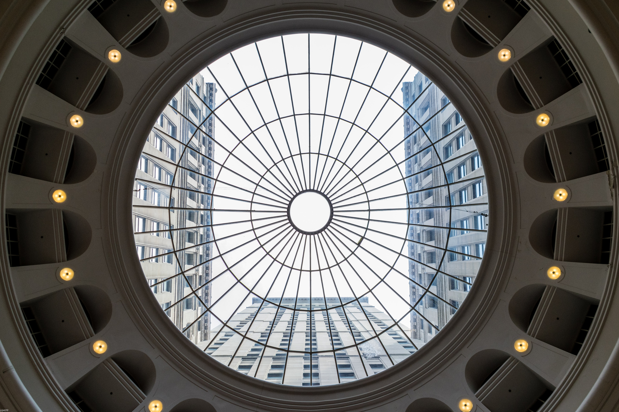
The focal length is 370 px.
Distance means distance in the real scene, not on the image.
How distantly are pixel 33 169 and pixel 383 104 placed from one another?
13.9 metres

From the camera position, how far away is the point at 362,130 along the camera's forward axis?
659 inches

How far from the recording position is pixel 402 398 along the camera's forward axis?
51.7 feet

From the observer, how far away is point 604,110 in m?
11.0

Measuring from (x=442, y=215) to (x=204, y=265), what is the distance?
670 inches

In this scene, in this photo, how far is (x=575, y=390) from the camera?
12.1m

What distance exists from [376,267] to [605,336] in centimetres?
878

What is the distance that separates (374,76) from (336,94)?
1818 mm

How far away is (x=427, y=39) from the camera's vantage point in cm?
1382

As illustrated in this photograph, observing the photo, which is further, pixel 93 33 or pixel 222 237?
pixel 222 237

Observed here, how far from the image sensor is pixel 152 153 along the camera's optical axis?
2498cm

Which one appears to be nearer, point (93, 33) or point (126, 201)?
point (93, 33)

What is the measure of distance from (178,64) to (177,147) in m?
15.7

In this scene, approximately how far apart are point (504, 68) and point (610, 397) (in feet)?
35.8

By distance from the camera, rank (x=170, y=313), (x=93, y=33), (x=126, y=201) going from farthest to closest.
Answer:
(x=170, y=313) → (x=126, y=201) → (x=93, y=33)

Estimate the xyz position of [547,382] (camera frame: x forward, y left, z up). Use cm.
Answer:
(1363, -882, -653)

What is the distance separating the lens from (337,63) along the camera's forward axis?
51.2ft

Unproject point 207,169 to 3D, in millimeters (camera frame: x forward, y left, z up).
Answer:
(22828, 6316, 2240)

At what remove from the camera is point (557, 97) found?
1300 cm

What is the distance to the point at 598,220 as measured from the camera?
42.9 feet

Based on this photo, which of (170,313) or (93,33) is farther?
(170,313)

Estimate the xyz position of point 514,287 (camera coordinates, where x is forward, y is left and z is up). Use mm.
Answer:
(14734, -8191, -3281)

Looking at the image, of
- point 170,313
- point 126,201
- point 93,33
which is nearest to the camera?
point 93,33
